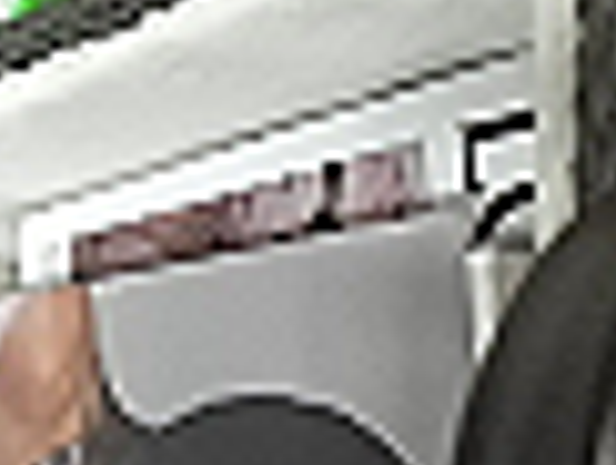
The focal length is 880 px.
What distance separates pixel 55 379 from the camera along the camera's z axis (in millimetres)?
327

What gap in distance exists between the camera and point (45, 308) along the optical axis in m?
0.33

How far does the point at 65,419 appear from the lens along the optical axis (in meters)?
0.32

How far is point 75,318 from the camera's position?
32.3 centimetres

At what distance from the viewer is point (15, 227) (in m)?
0.41

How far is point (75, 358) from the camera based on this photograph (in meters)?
0.32

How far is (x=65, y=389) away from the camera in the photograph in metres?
0.32
